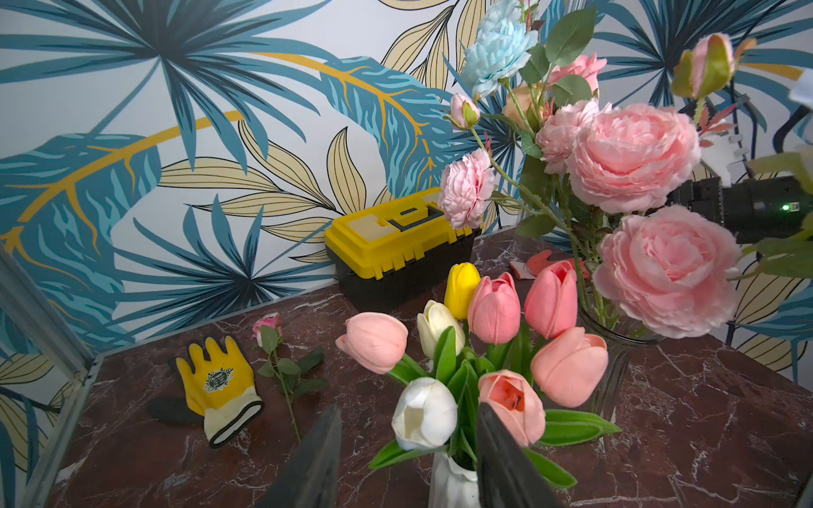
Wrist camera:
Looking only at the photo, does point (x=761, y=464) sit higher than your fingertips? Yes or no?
No.
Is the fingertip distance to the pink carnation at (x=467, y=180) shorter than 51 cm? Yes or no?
Yes.
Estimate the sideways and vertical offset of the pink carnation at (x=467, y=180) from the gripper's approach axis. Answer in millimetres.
right by 59, up by 23
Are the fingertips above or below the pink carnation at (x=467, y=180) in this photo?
Below.
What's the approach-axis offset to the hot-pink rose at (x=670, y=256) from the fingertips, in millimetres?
94
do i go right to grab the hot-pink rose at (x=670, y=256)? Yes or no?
Yes.
